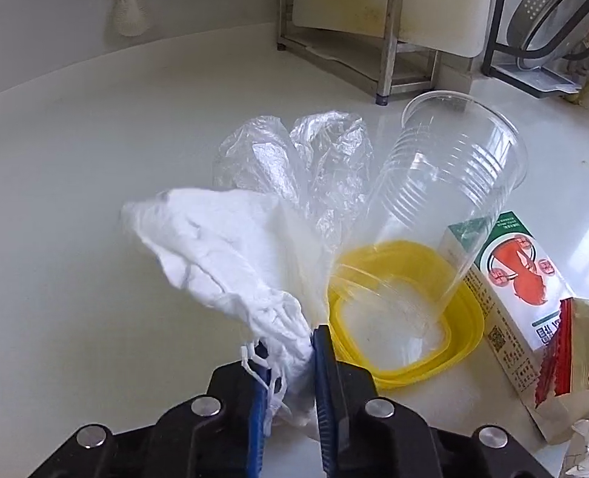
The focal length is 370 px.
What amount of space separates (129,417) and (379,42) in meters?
0.395

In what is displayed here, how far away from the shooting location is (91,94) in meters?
0.370

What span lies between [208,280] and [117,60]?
0.412 m

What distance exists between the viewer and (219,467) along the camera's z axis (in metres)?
0.064

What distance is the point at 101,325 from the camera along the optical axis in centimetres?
16.2

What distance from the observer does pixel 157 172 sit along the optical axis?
0.831 ft

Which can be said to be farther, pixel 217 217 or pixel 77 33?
pixel 77 33

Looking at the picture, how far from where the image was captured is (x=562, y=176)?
0.281 meters

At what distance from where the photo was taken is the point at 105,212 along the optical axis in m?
0.221

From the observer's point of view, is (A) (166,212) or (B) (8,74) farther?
(B) (8,74)

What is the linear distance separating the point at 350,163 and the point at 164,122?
19.7 centimetres

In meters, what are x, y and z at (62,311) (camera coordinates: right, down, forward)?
(-0.122, 0.038, 0.165)

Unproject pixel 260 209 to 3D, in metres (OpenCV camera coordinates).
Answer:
(-0.012, -0.010, 0.131)

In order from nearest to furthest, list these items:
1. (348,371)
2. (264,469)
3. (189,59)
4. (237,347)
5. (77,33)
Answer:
(348,371), (264,469), (237,347), (77,33), (189,59)

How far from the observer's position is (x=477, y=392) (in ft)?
0.471

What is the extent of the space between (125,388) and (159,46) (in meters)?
0.409

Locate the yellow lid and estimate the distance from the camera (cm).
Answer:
(406,316), 17.2 cm

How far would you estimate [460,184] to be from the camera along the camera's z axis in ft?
0.489

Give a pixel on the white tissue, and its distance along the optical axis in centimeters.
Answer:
(230, 244), 10.7 centimeters
